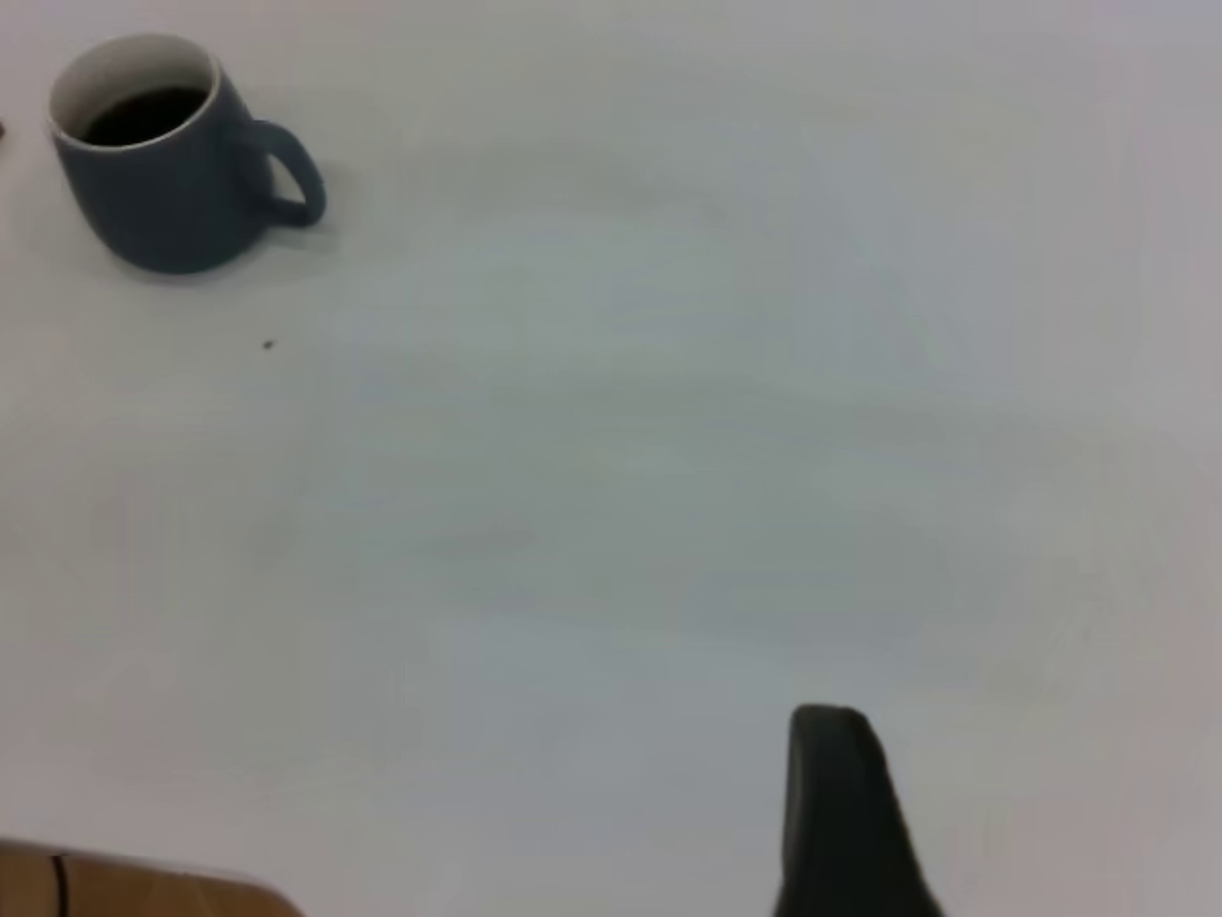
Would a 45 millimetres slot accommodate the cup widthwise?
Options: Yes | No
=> No
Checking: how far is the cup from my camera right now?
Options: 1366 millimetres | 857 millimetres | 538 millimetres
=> 538 millimetres
